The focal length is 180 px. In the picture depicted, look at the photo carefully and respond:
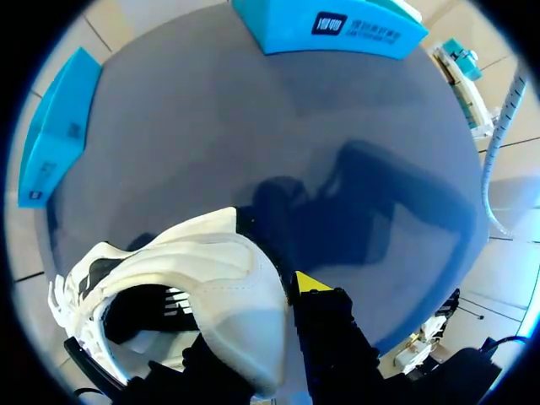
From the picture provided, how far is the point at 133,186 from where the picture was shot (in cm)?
19.3

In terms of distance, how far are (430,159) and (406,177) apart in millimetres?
102

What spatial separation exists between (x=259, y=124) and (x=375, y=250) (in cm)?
24.4

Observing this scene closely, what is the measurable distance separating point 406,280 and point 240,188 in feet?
1.048

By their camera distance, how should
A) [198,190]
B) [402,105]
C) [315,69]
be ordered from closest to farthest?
[198,190] < [315,69] < [402,105]

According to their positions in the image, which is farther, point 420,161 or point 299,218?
point 420,161

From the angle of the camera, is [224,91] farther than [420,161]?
No

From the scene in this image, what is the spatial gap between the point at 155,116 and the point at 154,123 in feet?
0.042

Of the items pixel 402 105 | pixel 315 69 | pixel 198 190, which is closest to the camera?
pixel 198 190

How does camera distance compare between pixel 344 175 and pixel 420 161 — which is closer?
pixel 344 175

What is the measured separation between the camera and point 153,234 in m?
0.198

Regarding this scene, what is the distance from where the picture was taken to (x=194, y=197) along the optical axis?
0.677 ft

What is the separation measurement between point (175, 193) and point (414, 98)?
49.6 cm

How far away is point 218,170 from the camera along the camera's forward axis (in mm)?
210

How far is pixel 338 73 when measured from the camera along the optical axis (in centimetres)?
23.3

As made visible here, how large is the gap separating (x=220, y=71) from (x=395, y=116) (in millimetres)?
312

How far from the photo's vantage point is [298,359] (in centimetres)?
21.9

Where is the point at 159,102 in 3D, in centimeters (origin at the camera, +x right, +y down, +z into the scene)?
(-19.6, -16.9, 19.7)

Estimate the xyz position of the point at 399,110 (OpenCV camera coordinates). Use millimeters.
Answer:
(226, -187, 248)

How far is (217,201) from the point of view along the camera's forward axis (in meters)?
0.210

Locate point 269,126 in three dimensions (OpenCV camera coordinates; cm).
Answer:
(-1.6, -10.8, 21.8)

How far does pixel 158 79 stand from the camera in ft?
0.638

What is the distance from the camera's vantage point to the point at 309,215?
0.224 metres
